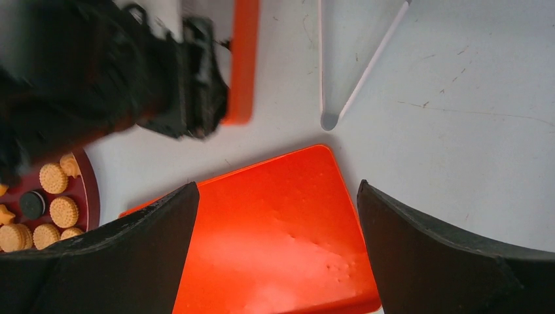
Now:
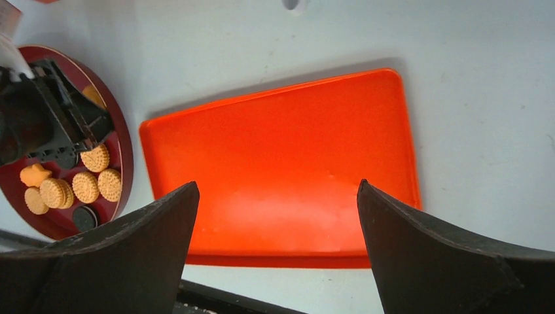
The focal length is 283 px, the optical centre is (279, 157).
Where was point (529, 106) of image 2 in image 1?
hidden
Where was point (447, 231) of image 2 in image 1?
on the gripper
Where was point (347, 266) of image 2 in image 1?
out of view
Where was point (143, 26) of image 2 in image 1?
hidden
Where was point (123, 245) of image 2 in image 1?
on the gripper
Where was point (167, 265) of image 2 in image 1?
on the gripper
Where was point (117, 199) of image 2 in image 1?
hidden
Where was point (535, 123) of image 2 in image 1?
hidden
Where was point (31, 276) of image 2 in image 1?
on the gripper
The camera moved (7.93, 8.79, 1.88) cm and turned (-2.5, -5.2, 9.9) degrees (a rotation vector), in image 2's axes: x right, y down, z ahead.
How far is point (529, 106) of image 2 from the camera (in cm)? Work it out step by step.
Same point in image 1: hidden, so can't triangulate
Depth by eye ≈ 24.0 cm
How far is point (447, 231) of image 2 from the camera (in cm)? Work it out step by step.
Same point in image 1: it moves with the camera, so can't triangulate
Depth by eye ≈ 8.6 cm
